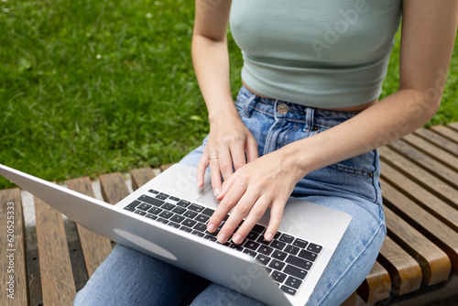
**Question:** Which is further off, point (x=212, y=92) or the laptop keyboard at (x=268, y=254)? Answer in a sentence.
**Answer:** Ranking point (x=212, y=92) and the laptop keyboard at (x=268, y=254) by depth, the farther comes out as point (x=212, y=92).

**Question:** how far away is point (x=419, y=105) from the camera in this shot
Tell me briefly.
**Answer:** Measured from the camera, point (x=419, y=105) is 95.4 centimetres away.

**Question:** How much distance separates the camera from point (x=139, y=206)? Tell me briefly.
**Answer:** The distance from the camera to point (x=139, y=206) is 95.8 centimetres.

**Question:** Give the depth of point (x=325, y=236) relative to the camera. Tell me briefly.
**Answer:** The distance from the camera to point (x=325, y=236) is 90.5 centimetres.

